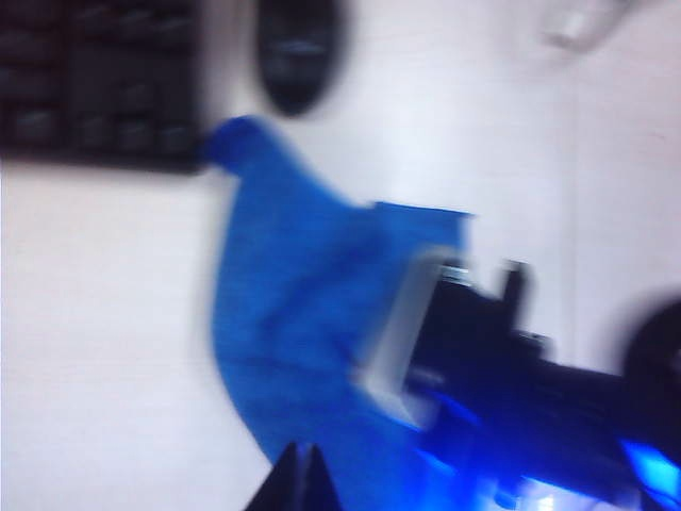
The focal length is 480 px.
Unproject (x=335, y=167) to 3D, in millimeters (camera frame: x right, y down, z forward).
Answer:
(-10, -62, 333)

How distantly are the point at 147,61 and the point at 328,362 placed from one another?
0.676 ft

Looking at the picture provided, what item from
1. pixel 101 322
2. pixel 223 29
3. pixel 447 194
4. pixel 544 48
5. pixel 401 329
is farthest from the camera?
pixel 544 48

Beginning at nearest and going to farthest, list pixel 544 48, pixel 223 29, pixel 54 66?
pixel 54 66 < pixel 223 29 < pixel 544 48

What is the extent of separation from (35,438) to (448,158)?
0.32 metres

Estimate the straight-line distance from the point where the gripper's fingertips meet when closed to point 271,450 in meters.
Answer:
0.23

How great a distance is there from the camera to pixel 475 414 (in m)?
0.21

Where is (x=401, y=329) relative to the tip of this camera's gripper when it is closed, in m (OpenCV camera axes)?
(0.031, -0.008, 0.107)

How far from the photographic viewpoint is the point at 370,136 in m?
0.34

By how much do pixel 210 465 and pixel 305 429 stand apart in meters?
0.06

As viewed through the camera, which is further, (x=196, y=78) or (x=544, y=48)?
(x=544, y=48)

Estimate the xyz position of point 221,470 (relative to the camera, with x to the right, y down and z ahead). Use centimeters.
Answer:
(-7.7, 12.8, 29.2)

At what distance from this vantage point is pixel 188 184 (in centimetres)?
29.9

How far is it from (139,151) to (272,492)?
0.23m

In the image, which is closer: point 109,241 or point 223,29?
point 109,241

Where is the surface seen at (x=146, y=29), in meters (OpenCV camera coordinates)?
(-0.111, -0.125, 0.266)

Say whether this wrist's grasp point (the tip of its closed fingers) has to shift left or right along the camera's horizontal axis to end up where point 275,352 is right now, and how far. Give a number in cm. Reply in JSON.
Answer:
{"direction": "left", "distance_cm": 3.8}

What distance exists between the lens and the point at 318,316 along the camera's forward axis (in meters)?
0.31

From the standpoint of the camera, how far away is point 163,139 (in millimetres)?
271

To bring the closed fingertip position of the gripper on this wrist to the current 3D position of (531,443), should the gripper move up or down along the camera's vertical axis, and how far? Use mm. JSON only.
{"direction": "down", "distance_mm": 39}

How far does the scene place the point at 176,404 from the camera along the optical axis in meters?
0.29

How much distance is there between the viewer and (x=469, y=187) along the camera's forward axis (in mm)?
369

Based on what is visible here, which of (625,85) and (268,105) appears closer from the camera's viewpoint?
(268,105)

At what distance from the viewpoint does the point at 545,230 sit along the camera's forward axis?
39.0 cm

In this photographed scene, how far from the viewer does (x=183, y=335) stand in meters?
0.29

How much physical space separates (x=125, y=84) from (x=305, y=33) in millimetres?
114

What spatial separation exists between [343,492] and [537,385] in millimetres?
162
